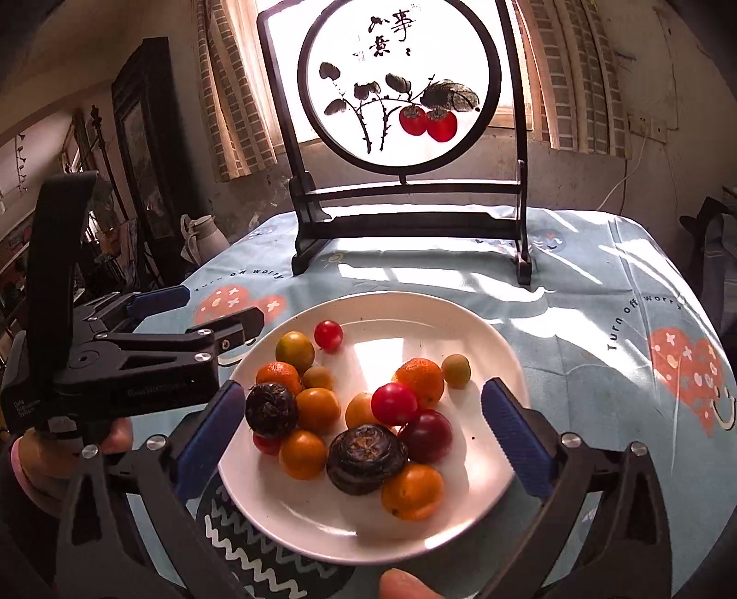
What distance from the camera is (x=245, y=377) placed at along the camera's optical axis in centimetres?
24.9

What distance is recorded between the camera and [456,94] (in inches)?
10.21

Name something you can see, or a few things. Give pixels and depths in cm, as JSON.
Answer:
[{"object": "white plate", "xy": [470, 323], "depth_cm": 25.0}]

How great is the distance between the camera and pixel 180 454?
61mm

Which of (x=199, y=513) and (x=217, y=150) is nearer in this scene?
(x=199, y=513)

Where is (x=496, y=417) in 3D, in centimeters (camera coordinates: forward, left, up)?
(9.5, -5.1, -4.6)

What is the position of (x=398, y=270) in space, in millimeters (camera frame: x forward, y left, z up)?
(387, -46, 42)

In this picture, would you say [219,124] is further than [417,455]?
Yes

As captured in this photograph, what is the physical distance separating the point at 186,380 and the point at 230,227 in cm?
154.2

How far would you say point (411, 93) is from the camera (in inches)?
11.30

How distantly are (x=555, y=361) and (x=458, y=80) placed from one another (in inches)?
12.74

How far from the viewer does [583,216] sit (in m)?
0.416

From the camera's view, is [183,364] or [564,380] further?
[564,380]

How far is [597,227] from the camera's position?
0.374 meters

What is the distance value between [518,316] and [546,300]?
4.5cm

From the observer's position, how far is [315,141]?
0.973 m

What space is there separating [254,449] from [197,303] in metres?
0.299

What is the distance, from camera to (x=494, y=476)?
0.140 metres
